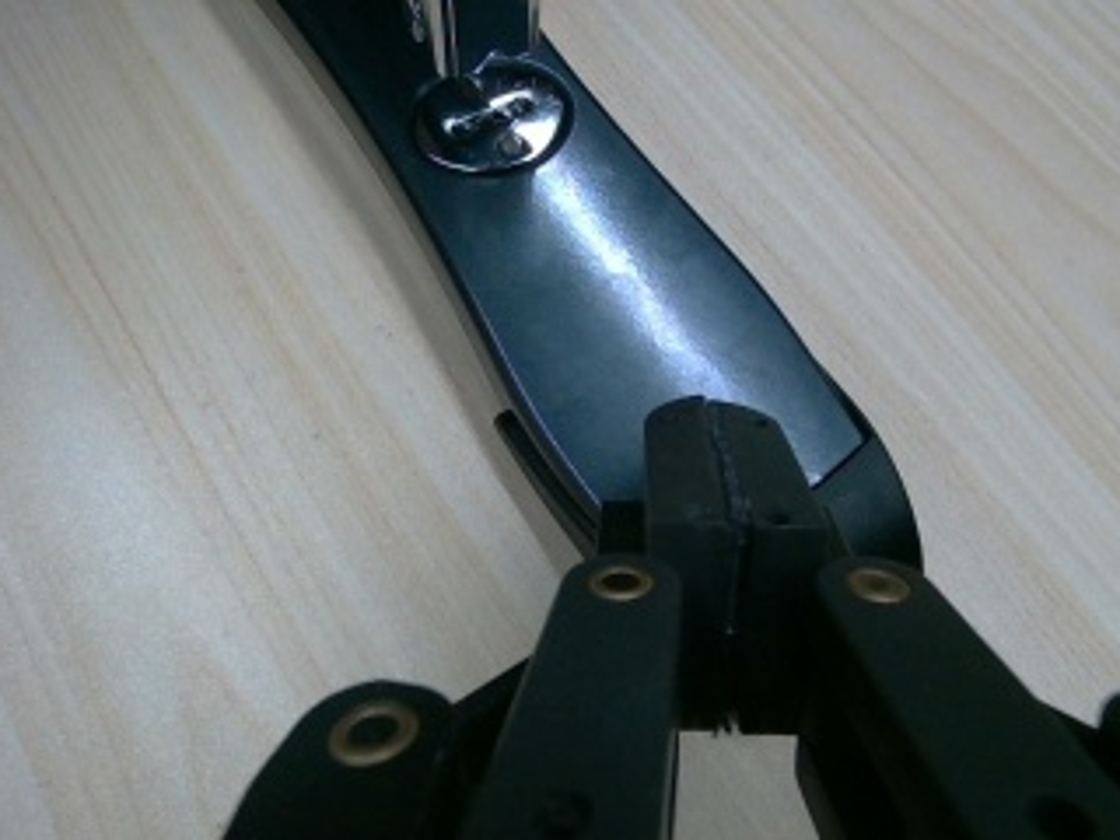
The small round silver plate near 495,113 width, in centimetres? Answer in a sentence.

Side to side, the width of the small round silver plate near 495,113 is about 2.6 centimetres.

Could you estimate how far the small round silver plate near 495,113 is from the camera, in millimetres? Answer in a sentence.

Relative to the camera, the small round silver plate near 495,113 sits at a depth of 134 millimetres.

